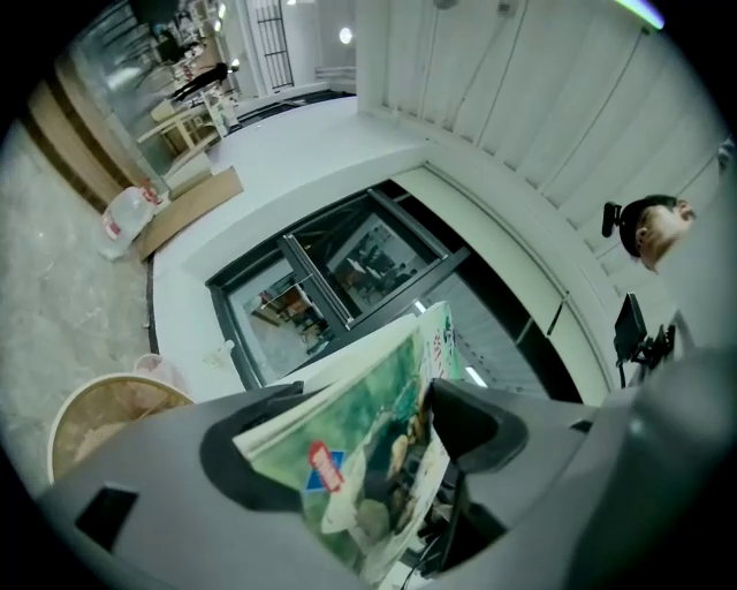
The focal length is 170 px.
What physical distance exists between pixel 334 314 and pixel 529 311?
1.248 meters

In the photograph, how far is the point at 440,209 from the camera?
1177mm

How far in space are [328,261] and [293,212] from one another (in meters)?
0.430

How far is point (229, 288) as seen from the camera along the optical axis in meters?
1.133

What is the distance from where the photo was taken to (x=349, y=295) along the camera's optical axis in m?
1.025

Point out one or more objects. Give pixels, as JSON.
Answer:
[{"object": "book", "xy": [356, 460]}, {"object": "seat", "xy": [97, 422]}]

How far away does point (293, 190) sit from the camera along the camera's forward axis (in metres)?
0.943

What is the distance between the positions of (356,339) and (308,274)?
1.633ft

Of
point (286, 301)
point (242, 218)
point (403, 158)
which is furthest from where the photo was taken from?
point (286, 301)

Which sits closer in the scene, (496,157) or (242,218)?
(242,218)

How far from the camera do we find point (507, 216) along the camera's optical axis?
1.104 meters

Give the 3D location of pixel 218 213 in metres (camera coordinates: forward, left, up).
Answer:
(0.889, 1.020, 0.574)

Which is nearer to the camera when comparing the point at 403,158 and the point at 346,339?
the point at 346,339

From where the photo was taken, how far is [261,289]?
1.403 m

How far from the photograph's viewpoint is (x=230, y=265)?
1023 mm

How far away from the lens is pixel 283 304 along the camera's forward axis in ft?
11.723

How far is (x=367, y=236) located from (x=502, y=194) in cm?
113.9

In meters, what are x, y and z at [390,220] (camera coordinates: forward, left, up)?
(1.237, -0.169, 0.585)
